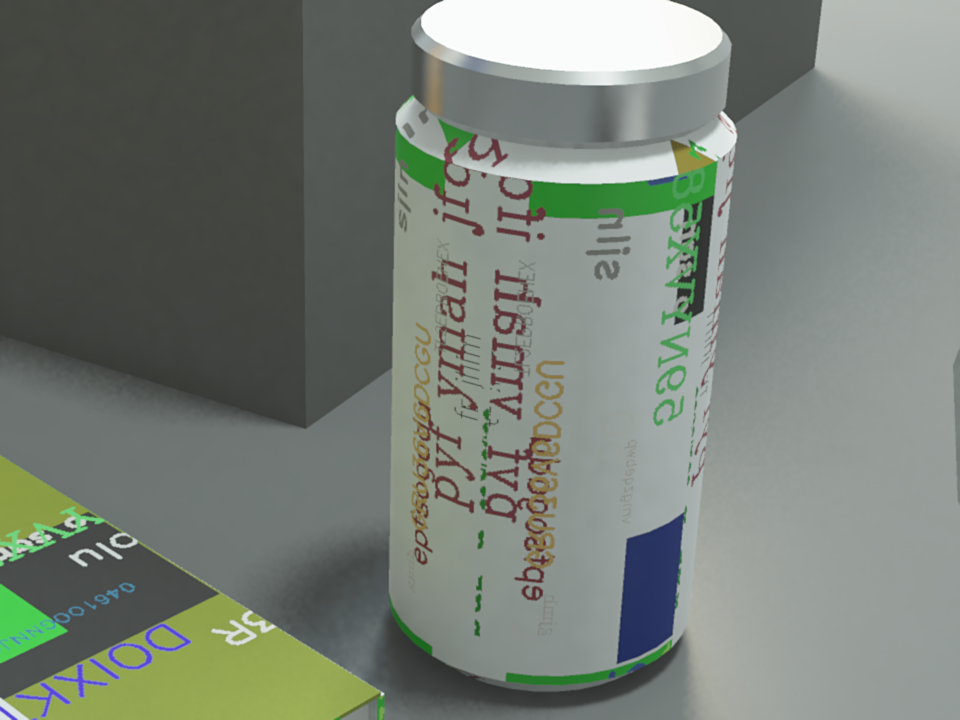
> Does the camera see the jar seen at x=554, y=332 from a shorter distance than the point at x=683, y=0? Return JSON.
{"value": true}
> Which object has the greater depth, the point at x=590, y=52 or the point at x=686, y=630? Return JSON.
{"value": "point at x=686, y=630"}
> Let me know the depth of the point at x=510, y=643. Use millimeters. No need to be exact. Return JSON.
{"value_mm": 390}
> In terms of distance to the camera, which is greater: the point at x=733, y=93 or the point at x=339, y=684? Return JSON.
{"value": "point at x=733, y=93"}
> the depth at the point at x=810, y=25 (millimeters)? No need to be exact. Return JSON.
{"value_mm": 803}
> How far is the point at x=590, y=52 from the jar seen at x=554, y=332 (millimeters)? No need to be exact. Return JSON.
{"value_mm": 53}
> For the log: distance between the point at x=339, y=684 and the point at x=510, y=643 (millimeters)? No need to be exact. Return JSON.
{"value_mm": 39}
